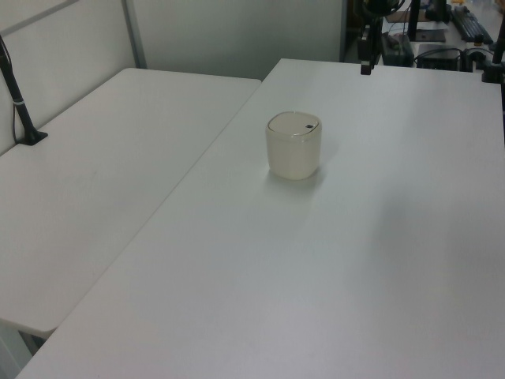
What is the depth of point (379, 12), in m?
0.927
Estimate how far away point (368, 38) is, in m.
0.932
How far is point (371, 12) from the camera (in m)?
0.927
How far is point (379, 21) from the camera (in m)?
0.977
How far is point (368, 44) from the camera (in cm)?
94.0
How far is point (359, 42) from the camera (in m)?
0.943
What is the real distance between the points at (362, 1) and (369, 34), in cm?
6.5
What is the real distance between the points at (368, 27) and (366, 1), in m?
0.049
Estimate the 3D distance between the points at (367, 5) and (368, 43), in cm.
6.8
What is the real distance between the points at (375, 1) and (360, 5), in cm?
3.0
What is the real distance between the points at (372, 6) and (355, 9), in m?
0.038
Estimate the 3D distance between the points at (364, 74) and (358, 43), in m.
0.096
